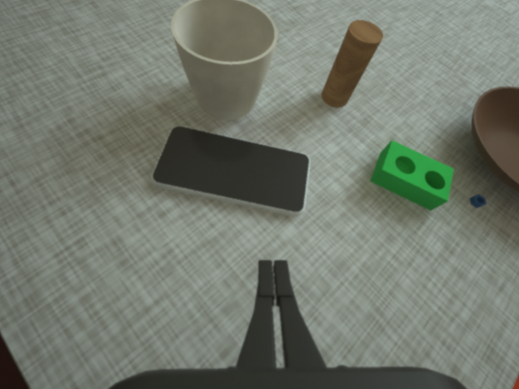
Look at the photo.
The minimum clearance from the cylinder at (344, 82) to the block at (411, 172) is 75 mm.
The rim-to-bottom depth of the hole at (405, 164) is 9 mm.
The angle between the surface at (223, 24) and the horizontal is 82°.
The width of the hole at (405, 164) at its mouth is 22 mm.
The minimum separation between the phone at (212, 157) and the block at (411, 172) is 69 mm.
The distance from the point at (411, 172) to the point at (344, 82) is 123 mm.
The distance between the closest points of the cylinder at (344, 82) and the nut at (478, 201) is 178 mm.
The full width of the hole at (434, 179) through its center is 22 mm.
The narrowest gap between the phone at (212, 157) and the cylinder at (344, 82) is 88 mm.
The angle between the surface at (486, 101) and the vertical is 37°.
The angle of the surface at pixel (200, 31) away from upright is 8°.
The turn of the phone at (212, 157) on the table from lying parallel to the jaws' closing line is 10°.
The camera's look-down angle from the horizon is 64°.
